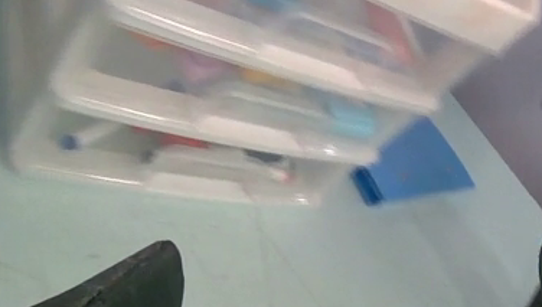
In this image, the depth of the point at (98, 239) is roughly 0.378 m.
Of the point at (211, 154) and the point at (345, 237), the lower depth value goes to the point at (211, 154).
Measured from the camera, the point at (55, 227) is 0.368 m away.
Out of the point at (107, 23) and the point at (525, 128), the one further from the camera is the point at (525, 128).
